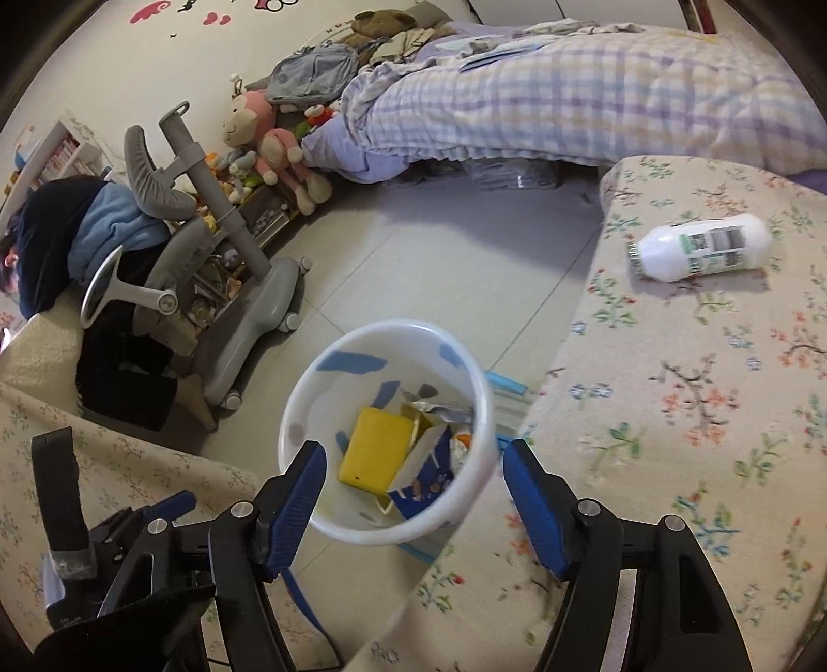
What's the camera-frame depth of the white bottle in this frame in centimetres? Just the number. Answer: 14.8
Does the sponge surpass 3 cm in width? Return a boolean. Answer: True
